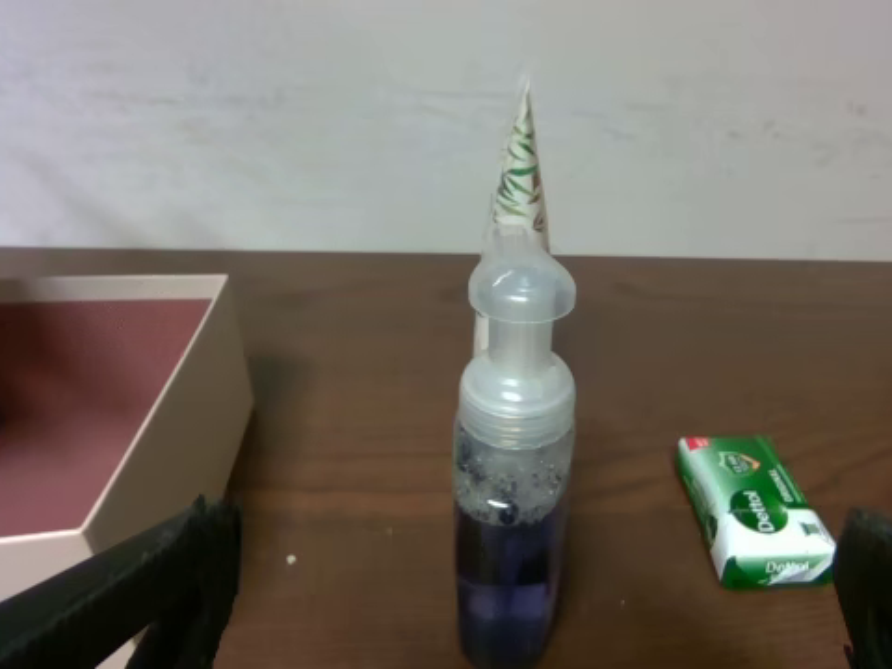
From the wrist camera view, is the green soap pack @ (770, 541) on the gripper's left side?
no

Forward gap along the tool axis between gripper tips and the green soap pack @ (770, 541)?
about 0.144 m

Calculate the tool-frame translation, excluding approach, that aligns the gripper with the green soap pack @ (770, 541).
right: 0.109 m, down: 0.135 m

